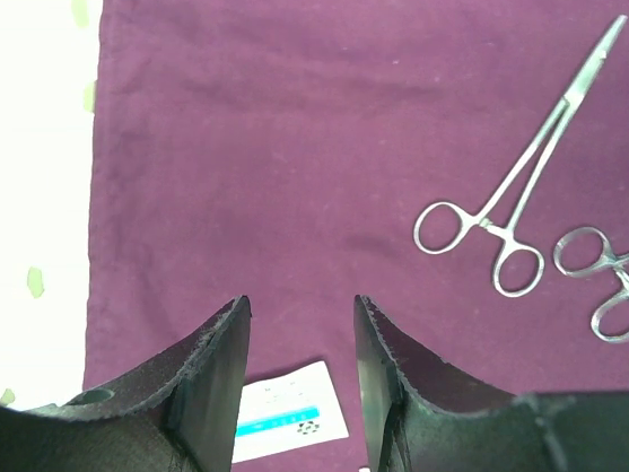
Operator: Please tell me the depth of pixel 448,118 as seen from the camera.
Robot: Approximately 21.2 centimeters
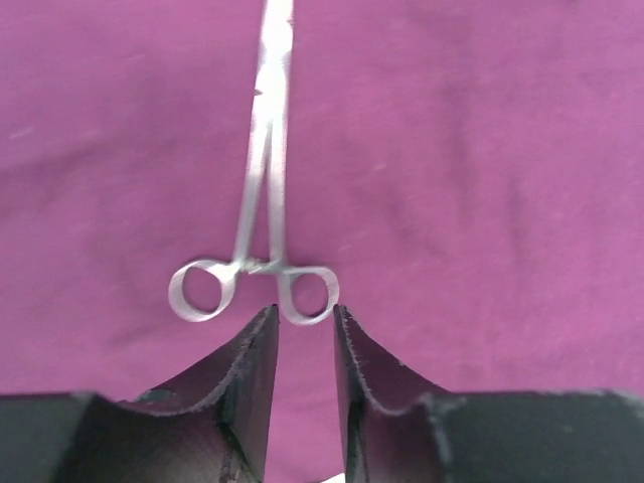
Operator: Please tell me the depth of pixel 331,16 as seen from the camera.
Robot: Approximately 13.5 centimeters
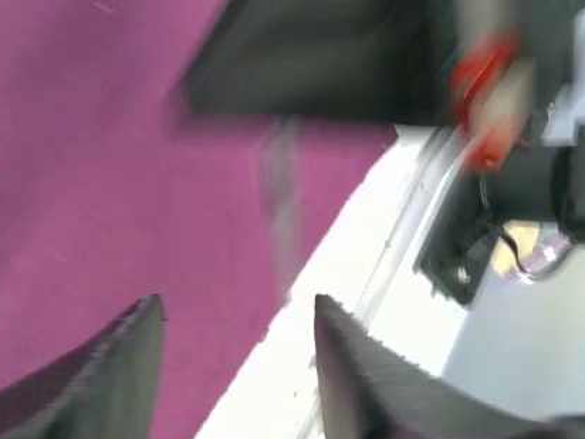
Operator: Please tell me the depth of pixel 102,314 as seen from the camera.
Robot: Approximately 25.8 centimeters
